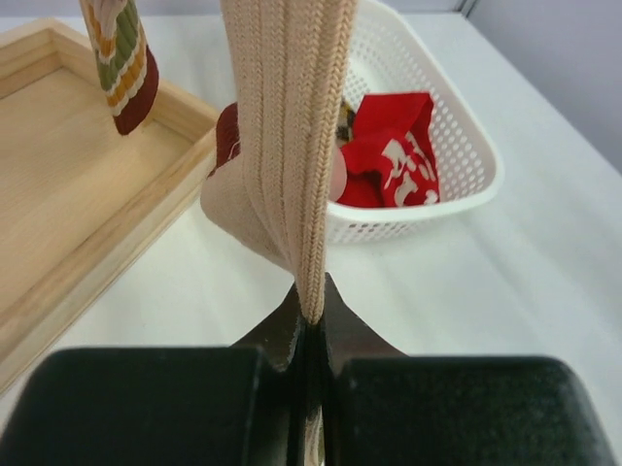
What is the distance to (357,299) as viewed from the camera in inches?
14.07

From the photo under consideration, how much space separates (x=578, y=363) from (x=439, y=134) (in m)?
0.283

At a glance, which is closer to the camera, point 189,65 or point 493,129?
point 189,65

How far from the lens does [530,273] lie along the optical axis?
1.394 feet

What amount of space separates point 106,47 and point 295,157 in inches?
8.57

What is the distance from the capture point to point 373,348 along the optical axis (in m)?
0.079

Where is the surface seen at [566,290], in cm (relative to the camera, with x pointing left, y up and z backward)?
(-28.1, -6.3, -42.3)

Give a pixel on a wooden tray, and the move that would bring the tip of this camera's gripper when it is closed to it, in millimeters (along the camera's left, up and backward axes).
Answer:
(68, 184), offset (225, 64, -195)

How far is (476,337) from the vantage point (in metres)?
0.365

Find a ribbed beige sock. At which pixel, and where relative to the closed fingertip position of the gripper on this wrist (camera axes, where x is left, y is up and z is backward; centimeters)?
[292, 116], offset (0.3, 4.4, 6.9)

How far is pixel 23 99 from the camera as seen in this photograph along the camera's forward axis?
383mm

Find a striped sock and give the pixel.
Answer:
(121,58)

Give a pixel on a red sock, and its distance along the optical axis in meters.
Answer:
[398, 160], 0.381 meters

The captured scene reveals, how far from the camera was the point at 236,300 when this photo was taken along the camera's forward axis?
12.97 inches

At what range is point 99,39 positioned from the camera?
0.227m

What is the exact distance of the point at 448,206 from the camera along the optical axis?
0.326 meters

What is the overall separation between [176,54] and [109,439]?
542 mm

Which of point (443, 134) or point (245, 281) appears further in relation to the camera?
point (443, 134)

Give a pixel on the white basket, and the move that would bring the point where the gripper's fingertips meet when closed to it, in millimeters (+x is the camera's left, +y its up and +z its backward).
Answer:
[466,146], offset (-167, 116, -266)

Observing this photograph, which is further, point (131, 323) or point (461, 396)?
point (131, 323)

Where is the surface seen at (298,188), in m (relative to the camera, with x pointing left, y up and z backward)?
(0.004, 0.011, -0.087)

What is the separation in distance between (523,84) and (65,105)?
68.7cm
